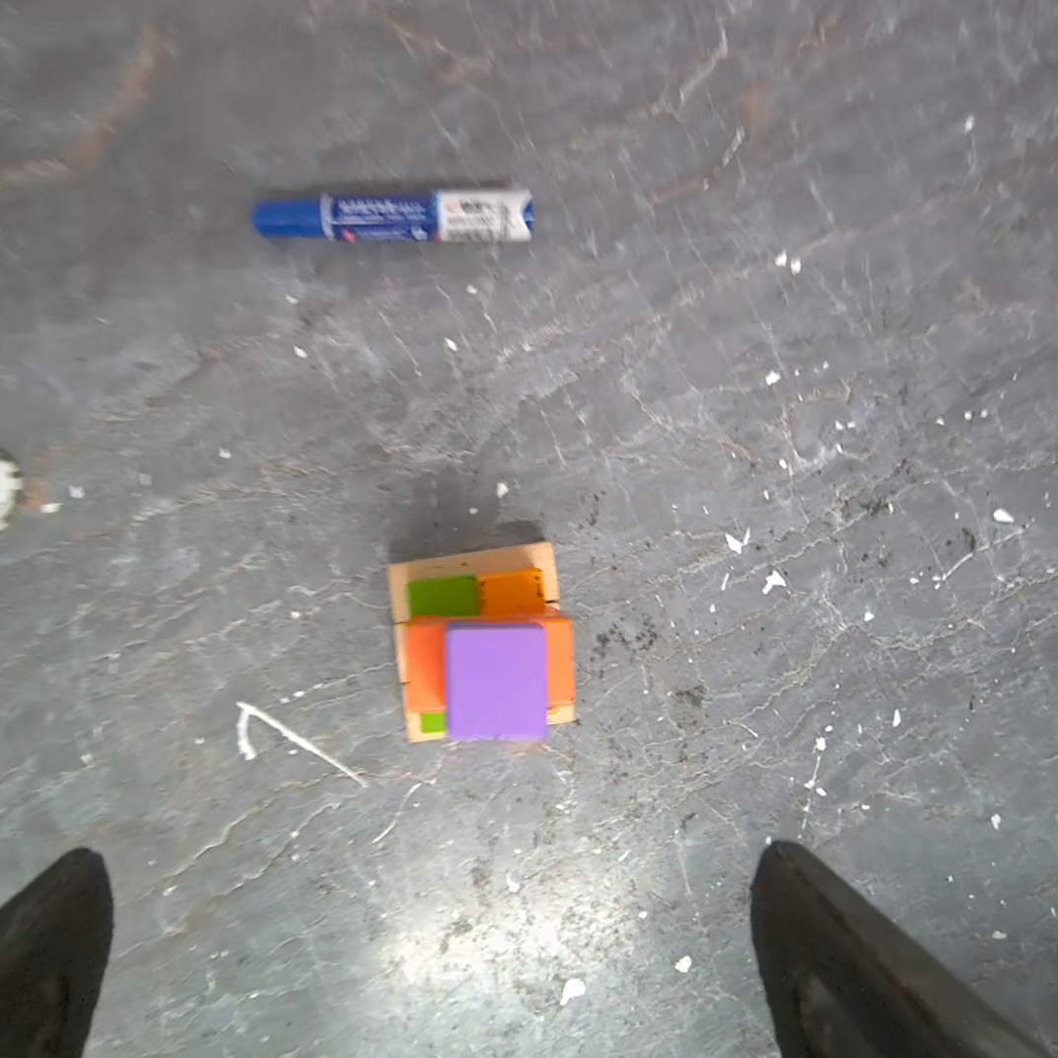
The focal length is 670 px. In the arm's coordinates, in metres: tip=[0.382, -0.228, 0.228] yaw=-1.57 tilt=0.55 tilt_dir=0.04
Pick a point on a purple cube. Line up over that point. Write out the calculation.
Purple cube: at (496, 653)
Where the gripper would land: (434, 704)
Offset right in the picture ≈ 0.019 m
Offset up in the picture ≈ 0.022 m
Picture right, in the arm's axes = (cos(yaw), sin(yaw)) = (cos(-1.57), sin(-1.57)) = (0.001, -1.000)
Picture up, in the arm's axes = (-sin(yaw), cos(yaw)) = (1.000, 0.001)
Move = offset right × picture right + offset up × picture up = 0.019 × (0.001, -1.000) + 0.022 × (1.000, 0.001) = (0.022, -0.019) m
Goal = tip + move = (0.382, -0.228) + (0.022, -0.019) = (0.404, -0.247) m
Distance to move = √(0.022² + (-0.019)²) = 0.029 m
Lined up before the move (within 0.02 m)? 0.029 ≥ 0.02, so no
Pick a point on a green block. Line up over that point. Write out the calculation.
Green block: at (444, 596)
Where the gripper would land: (434, 704)
Offset right in the picture ≈ 0.004 m
Offset up in the picture ≈ 0.035 m
Picture right, in the arm's axes = (cos(yaw), sin(yaw)) = (cos(-1.57), sin(-1.57)) = (0.001, -1.000)
Picture up, in the arm's axes = (-sin(yaw), cos(yaw)) = (1.000, 0.001)
Move = offset right × picture right + offset up × picture up = 0.004 × (0.001, -1.000) + 0.035 × (1.000, 0.001) = (0.035, -0.004) m
Goal = tip + move = (0.382, -0.228) + (0.035, -0.004) = (0.417, -0.232) m
Distance to move = √(0.035² + (-0.004)²) = 0.035 m
Lined up before the move (within 0.02 m)? 0.035 ≥ 0.02, so no
